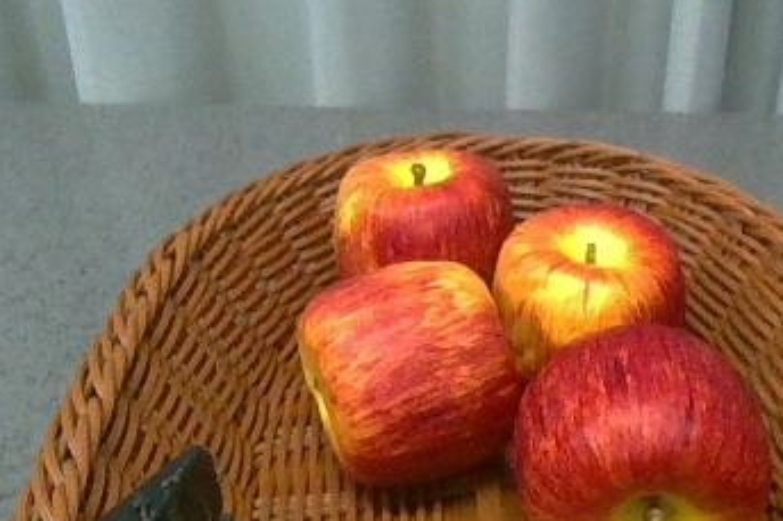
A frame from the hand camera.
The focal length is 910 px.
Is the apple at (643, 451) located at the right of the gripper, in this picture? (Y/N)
Y
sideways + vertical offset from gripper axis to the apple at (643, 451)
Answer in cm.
2.6 cm right and 8.1 cm down
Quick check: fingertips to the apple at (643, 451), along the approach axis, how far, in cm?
9.2 cm
